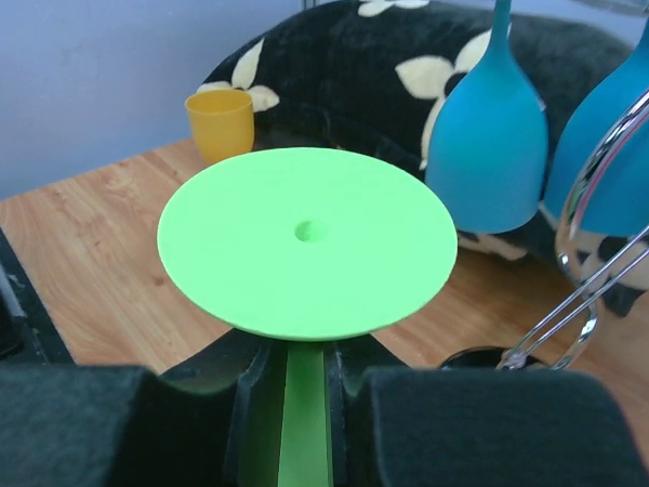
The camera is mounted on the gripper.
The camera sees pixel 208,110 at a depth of 55.9 cm.
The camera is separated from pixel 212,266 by 9.6 cm.
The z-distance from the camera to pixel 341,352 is 8.8 cm.
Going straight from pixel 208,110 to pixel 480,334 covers 43.6 cm.
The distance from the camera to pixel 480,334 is 44.3 cm.
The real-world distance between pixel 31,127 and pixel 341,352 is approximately 80.5 cm.
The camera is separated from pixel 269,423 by 9.2 cm.
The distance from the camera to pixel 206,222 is 10.7 cm.
